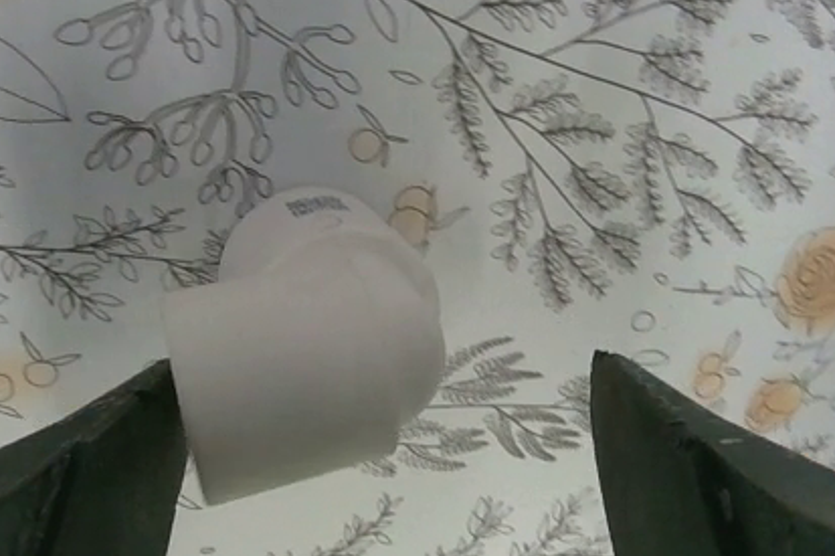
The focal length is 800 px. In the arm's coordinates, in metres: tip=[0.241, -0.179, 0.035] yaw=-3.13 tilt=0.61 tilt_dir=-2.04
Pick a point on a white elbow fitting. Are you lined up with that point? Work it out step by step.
White elbow fitting: pixel (308, 336)
Going straight down, the gripper lands at: (389, 381)
Gap right in the image ≈ -0.018 m
Gap up in the image ≈ 0.017 m
Image right, in the arm's axes = (cos(yaw), sin(yaw)) = (cos(-3.13), sin(-3.13)) = (-1.000, -0.012)
Image up, in the arm's axes = (-sin(yaw), cos(yaw)) = (0.012, -1.000)
Move = gap right × image right + gap up × image up = -0.018 × (-1.000, -0.012) + 0.017 × (0.012, -1.000) = (0.018, -0.017) m
Goal = tip + move = (0.241, -0.179) + (0.018, -0.017) = (0.259, -0.196) m
Length of the move = √(0.018² + (-0.017)²) = 0.025 m
Lined up (within 0.02 m)? 0.025 ≥ 0.02, so no
